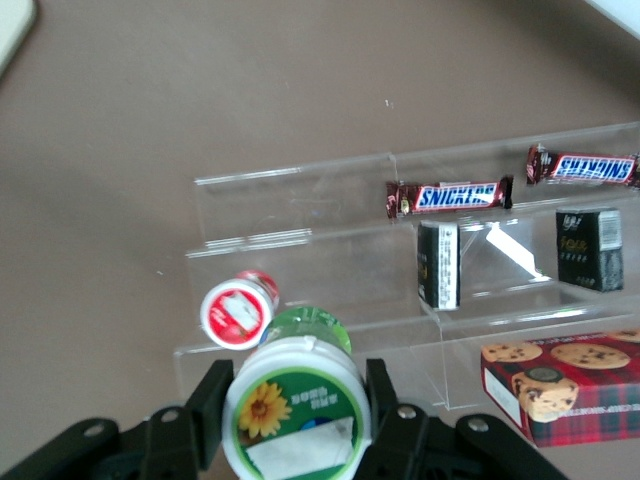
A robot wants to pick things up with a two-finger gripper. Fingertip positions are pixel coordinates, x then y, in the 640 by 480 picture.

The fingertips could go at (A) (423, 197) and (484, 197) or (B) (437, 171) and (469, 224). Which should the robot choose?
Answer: B

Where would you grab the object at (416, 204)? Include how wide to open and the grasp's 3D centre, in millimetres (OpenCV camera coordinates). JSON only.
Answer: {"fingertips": [[449, 168], [453, 227]], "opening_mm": 70, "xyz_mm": [149, -50, 455]}

